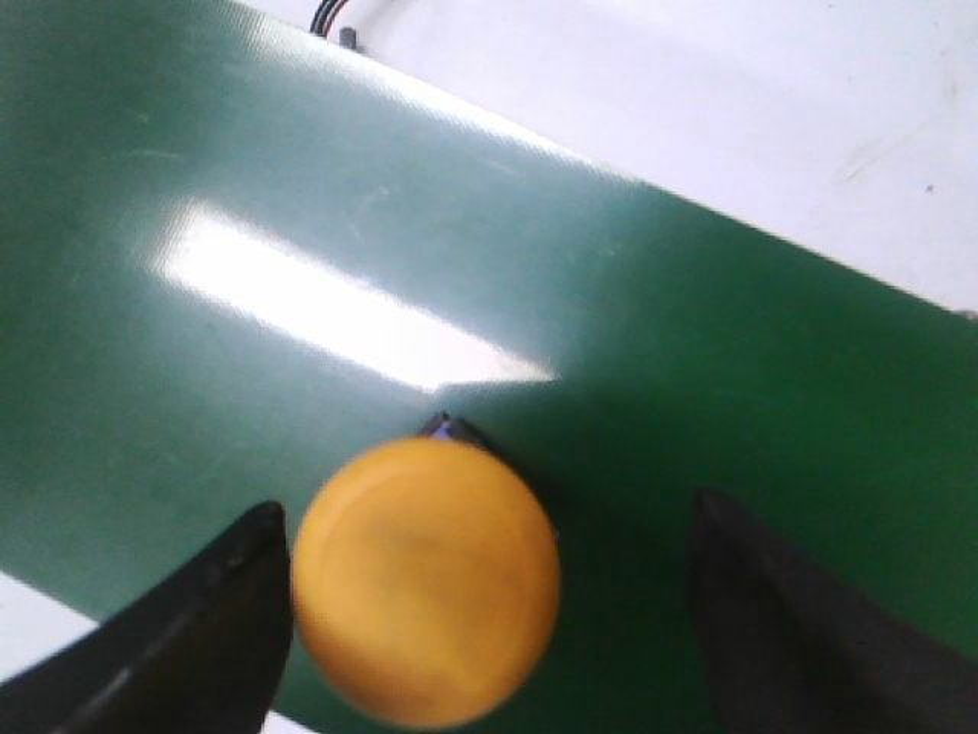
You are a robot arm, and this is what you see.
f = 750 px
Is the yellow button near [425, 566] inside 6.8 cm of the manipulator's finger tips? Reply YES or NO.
YES.
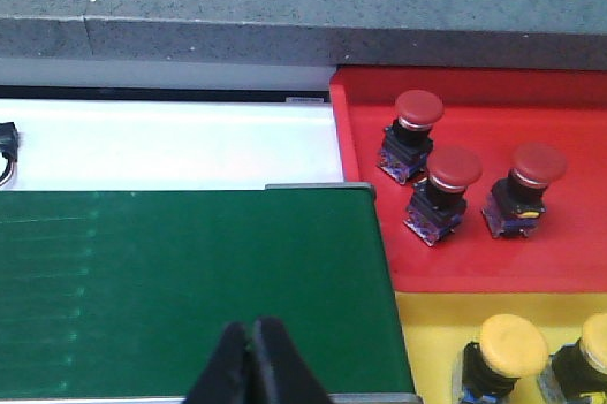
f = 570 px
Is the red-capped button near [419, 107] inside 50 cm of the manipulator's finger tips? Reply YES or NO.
YES.
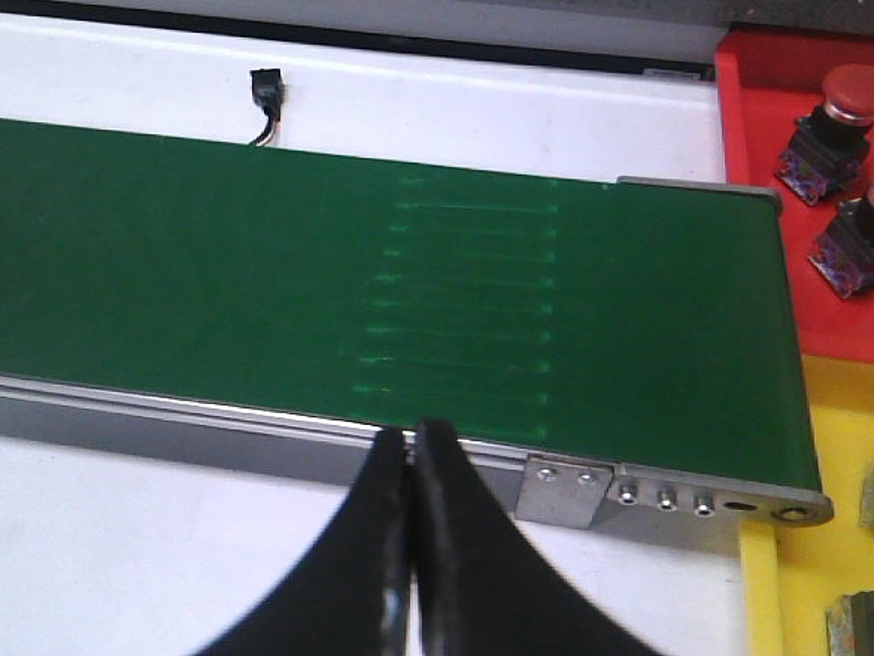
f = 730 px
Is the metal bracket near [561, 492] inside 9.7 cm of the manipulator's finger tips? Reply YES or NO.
NO.
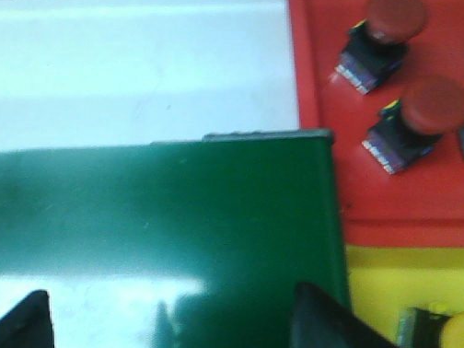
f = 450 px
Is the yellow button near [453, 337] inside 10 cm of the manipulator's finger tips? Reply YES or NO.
NO.
